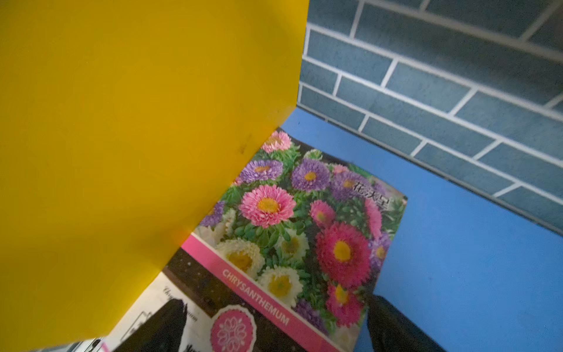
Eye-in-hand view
(1) What's the depth to the spot at (179, 103)? I need it in m.
Solution: 0.078 meters
(2) distance the spot at (179, 103) and the spot at (380, 195)
I need it in m.
Solution: 0.138 meters
(3) Distance of the spot at (299, 312) from the lens? I need it in m.
Solution: 0.110 meters
